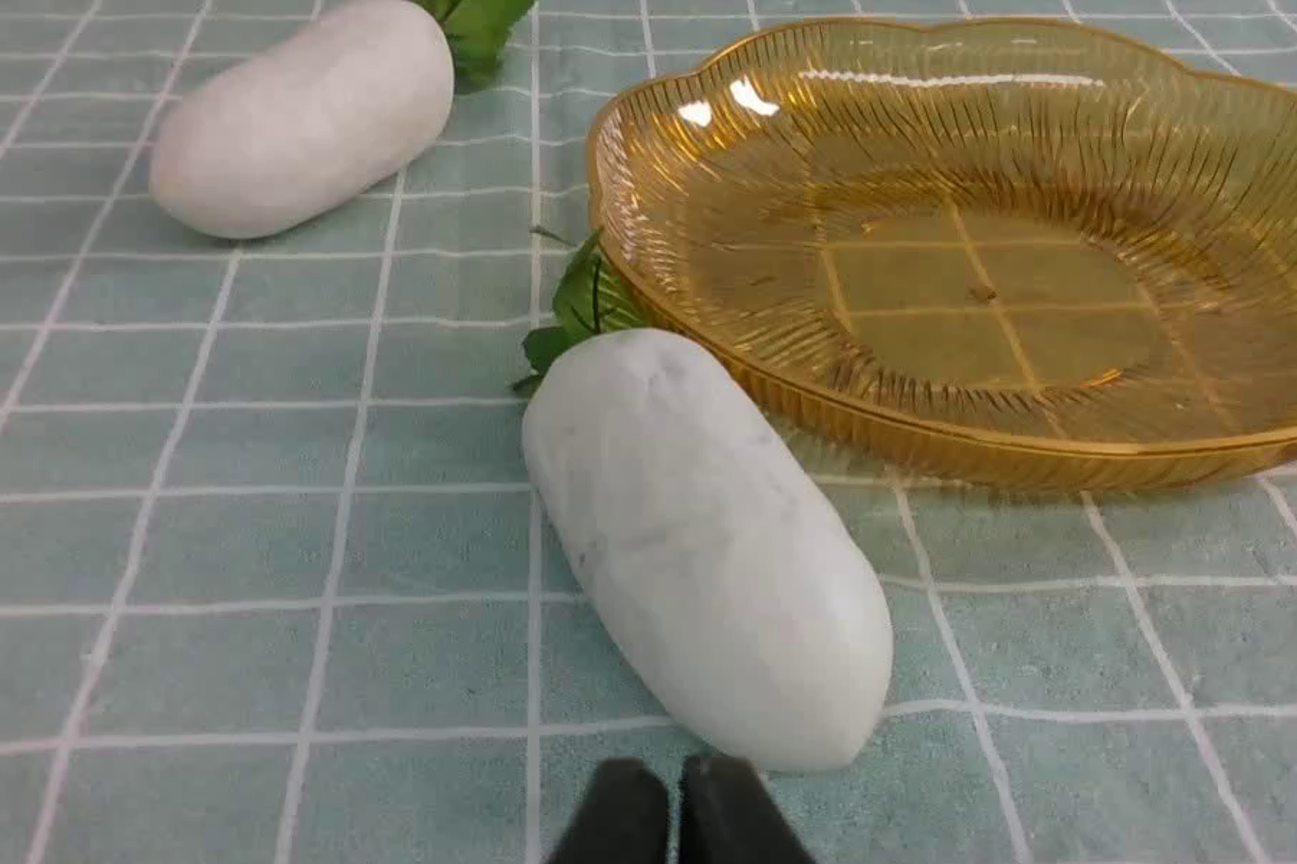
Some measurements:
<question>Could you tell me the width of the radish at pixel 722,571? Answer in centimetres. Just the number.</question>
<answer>5.1</answer>
